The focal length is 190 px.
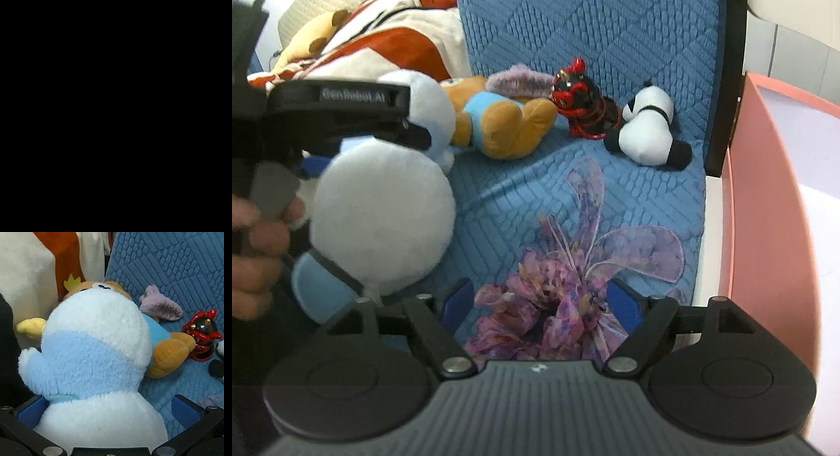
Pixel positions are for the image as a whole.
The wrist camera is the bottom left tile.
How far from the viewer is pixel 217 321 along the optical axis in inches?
13.30

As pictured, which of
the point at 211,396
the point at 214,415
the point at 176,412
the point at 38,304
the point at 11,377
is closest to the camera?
the point at 214,415

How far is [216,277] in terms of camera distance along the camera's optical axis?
0.28 m

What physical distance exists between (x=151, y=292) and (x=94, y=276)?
0.12 meters

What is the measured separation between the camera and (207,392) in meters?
0.30

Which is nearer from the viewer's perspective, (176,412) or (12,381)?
(176,412)

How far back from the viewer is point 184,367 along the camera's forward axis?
1.053 feet

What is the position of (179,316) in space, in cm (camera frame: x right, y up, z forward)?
(13.0, 5.3, 35.7)

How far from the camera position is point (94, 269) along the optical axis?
1.205 feet

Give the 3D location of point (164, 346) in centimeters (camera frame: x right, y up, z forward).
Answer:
(6.9, -0.3, 24.8)

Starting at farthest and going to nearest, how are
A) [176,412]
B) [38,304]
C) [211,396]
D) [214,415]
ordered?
[211,396], [38,304], [176,412], [214,415]

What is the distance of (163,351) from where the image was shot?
9.70 inches

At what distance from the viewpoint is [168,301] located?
32.0 centimetres

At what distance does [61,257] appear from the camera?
0.879ft

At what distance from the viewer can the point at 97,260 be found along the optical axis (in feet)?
1.19

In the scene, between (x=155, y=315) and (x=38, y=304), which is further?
(x=155, y=315)

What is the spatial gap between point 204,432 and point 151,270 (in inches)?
11.91

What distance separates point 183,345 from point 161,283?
0.14 m

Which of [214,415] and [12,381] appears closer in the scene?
[214,415]

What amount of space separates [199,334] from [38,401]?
26.0 centimetres

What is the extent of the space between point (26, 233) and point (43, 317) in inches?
4.87

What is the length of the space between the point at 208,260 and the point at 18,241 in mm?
287

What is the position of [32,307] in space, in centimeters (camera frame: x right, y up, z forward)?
(-9.7, 4.4, 21.9)
